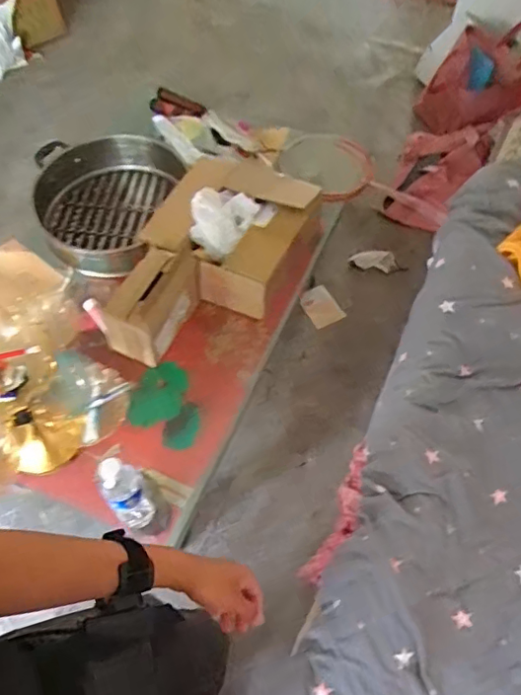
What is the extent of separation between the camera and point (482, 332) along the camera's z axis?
44.02 inches

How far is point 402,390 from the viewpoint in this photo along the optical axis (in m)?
1.069

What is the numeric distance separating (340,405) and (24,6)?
1791mm

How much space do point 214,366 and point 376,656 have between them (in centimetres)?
81.8

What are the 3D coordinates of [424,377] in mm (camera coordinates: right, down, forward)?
(307, 61, 1054)

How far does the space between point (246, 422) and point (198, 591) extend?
930 mm

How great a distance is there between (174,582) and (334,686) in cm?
42.6

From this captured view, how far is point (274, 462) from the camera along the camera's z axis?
151.2cm

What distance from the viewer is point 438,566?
0.857 m

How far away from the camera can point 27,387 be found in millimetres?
849

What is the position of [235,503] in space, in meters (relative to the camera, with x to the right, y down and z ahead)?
(-0.068, 0.422, 1.436)

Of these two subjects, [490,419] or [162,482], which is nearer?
[490,419]

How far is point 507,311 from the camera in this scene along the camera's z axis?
1146mm

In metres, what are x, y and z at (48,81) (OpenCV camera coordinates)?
(-0.784, -0.965, 2.145)

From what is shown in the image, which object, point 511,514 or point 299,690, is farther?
point 511,514

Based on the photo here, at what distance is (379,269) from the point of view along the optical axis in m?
1.830

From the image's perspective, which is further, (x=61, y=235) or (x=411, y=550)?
(x=61, y=235)

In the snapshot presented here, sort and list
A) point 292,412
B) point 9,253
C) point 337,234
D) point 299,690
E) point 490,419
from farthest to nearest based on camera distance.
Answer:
point 337,234 > point 292,412 > point 9,253 > point 490,419 > point 299,690

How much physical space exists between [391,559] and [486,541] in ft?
0.603

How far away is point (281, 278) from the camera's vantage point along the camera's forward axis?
49.52 inches

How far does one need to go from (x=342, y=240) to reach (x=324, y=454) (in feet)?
2.667

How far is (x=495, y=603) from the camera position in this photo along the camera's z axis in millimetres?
848

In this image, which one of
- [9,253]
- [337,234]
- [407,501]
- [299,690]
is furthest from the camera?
[337,234]
